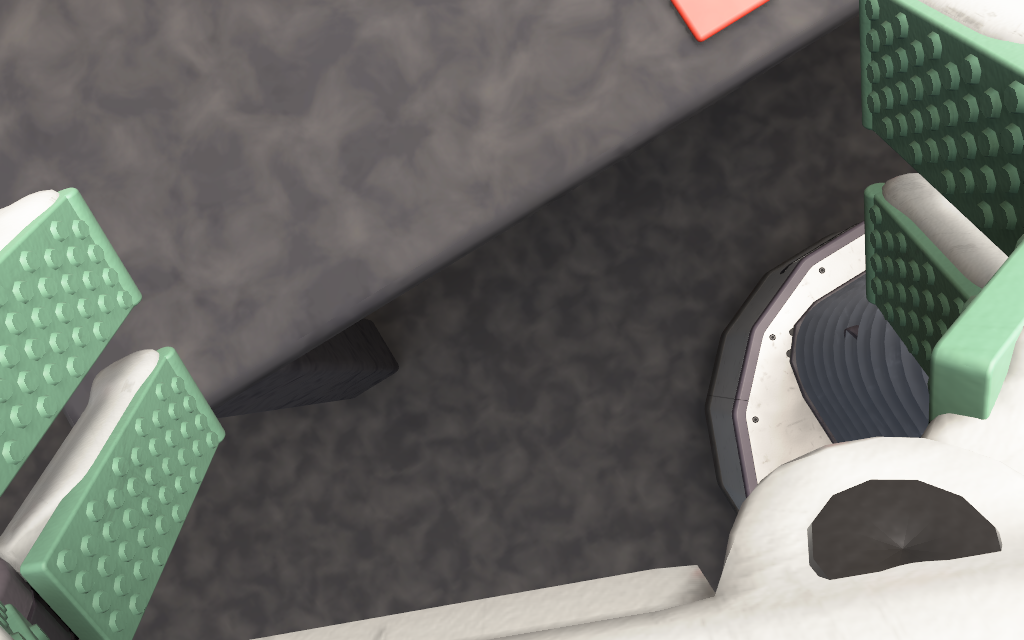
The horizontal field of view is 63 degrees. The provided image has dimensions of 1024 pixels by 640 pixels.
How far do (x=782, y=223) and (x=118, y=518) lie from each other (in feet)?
4.46

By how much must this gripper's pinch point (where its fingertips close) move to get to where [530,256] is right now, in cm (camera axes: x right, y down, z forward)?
(3.4, -9.4, 125.2)

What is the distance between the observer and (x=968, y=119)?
0.09 metres

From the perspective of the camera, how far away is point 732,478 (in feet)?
3.87

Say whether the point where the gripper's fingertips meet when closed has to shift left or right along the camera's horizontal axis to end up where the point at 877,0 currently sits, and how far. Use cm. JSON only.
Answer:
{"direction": "right", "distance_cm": 4.9}

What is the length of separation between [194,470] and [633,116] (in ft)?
1.68

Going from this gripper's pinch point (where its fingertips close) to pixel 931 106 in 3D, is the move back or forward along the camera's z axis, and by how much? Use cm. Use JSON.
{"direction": "back", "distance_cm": 3.4}

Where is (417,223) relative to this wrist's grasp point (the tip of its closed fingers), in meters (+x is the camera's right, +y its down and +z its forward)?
(-0.065, -0.058, 0.471)

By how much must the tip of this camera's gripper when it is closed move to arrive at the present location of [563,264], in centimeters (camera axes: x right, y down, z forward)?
(8.9, -8.0, 124.9)

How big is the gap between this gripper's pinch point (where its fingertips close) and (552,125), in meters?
0.49

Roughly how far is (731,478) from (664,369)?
0.772ft

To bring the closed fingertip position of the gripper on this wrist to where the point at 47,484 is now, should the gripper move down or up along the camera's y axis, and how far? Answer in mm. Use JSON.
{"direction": "down", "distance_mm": 34}

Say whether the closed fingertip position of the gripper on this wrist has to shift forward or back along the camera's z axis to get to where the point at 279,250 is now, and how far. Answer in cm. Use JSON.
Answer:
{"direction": "forward", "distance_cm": 47.4}

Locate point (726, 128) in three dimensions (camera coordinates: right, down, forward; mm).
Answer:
(356, -318, 1381)

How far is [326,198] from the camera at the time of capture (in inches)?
23.76

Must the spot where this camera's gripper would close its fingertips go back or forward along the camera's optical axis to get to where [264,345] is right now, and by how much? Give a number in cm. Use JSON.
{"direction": "forward", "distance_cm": 47.0}

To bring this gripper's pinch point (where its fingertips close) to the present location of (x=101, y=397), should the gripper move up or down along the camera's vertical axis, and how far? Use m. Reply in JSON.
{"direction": "down", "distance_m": 0.024}

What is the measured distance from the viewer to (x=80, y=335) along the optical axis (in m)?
0.12

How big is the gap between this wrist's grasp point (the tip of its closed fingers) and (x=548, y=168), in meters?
0.48

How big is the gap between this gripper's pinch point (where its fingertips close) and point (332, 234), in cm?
49.2
